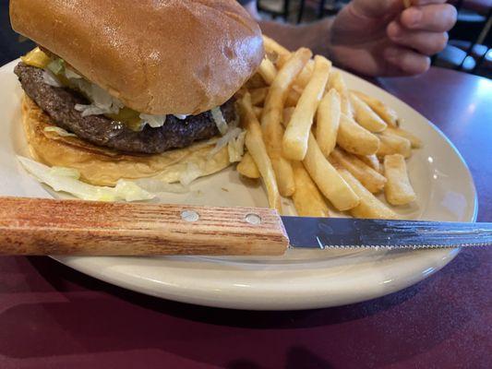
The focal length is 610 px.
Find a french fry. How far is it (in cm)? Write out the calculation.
Position in the image: (276, 118)
Edges: (280, 192), (293, 53)
Size in the image = sqrt((293 - 280)^2 + (192 - 53)^2) = 140 px
True size: about 8.0 cm
Depth = focal length * true size / size in the image = 610 * 8.0 / 140 = 34.9 cm
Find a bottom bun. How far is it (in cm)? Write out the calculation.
Position in the image: (113, 160)
Edges: (28, 139), (227, 165)
Size in the image = sqrt((227 - 28)^2 + (165 - 139)^2) = 201 px
True size: about 10.7 cm
Depth = focal length * true size / size in the image = 610 * 10.7 / 201 = 32.5 cm
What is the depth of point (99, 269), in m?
0.250
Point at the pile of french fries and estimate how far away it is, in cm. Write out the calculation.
Position in the image: (322, 138)
Edges: (250, 79), (400, 205)
Size in the image = sqrt((400 - 250)^2 + (205 - 79)^2) = 196 px
True size: about 11.0 cm
Depth = focal length * true size / size in the image = 610 * 11.0 / 196 = 34.2 cm
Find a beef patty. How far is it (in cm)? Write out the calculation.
Position in the image: (111, 127)
Edges: (24, 90), (218, 133)
Size in the image = sqrt((218 - 24)^2 + (133 - 90)^2) = 199 px
True size: about 10.5 cm
Depth = focal length * true size / size in the image = 610 * 10.5 / 199 = 32.2 cm
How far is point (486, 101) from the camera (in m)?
0.511
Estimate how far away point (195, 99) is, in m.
0.309
